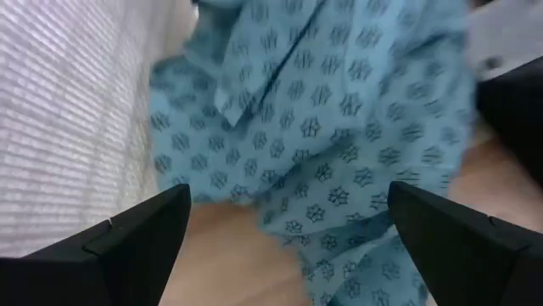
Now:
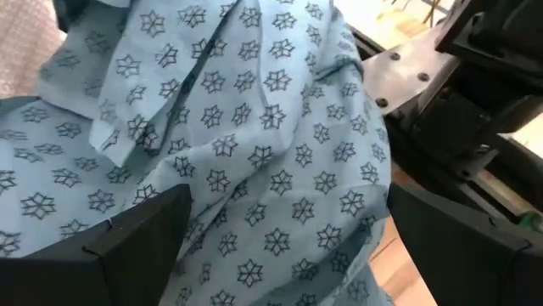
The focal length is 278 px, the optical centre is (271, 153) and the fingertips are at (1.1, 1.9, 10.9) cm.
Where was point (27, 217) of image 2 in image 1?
[174, 148]
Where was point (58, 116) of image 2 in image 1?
[195, 74]
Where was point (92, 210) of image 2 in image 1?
[210, 149]
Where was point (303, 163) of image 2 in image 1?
[371, 138]
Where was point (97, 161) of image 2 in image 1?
[216, 112]
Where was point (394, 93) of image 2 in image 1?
[517, 49]
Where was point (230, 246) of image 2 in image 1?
[302, 193]
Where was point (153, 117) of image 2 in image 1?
[256, 92]
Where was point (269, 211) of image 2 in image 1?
[335, 173]
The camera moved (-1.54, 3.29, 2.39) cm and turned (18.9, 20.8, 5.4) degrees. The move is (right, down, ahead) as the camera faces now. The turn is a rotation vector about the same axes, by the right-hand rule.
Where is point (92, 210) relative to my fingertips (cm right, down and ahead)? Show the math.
Match in image 1: (210, 149)
Lens distortion: small
With the camera's turn undone = (210, 149) rotated by (-18.9, -20.8, -5.4) degrees = (85, 266)
Parallax in y = 266 - 210 = 56 px
Pixels from centre = 266 - 153 = 113 px
Depth = (focal length * move down - pixels from centre * move ahead) / parallax = (278 * 3.29 - 113 * 2.39) / 56 = (914.62 - 270.07) / 56 = 644.55 / 56 = 11.5 cm
Right of the camera = (x - centre x) * depth / focal length = (92 - 271) * 11.5 / 278 = -7.4 cm
Down from the camera = (y - centre y) * depth / focal length = (210 - 153) * 11.5 / 278 = 2.4 cm
Offset = (right, down, depth) - fingertips = (-7.4, 2.4, 11.5) - (1.1, 1.9, 10.9) = (-8.5, 0.5, 0.6) cm
Would the fingertips close on that exact spot? no
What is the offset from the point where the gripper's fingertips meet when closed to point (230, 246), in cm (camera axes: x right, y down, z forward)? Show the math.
Match in image 1: (302, 193)
Lens distortion: small
With the camera's turn undone = (302, 193) rotated by (-18.9, -20.8, -5.4) degrees = (205, 300)
Parallax in y = 300 - 246 = 54 px
Pixels from centre = 300 - 153 = 147 px
Depth = (focal length * move down - pixels from centre * move ahead) / parallax = (278 * 3.29 - 147 * 2.39) / 54 = (914.62 - 351.33) / 54 = 563.29 / 54 = 10.4 cm
Right of the camera = (x - centre x) * depth / focal length = (230 - 271) * 10.4 / 278 = -1.5 cm
Down from the camera = (y - centre y) * depth / focal length = (246 - 153) * 10.4 / 278 = 3.5 cm
Offset = (right, down, depth) - fingertips = (-1.5, 3.5, 10.4) - (1.1, 1.9, 10.9) = (-2.6, 1.6, -0.5) cm
Would the fingertips close on that exact spot? maybe
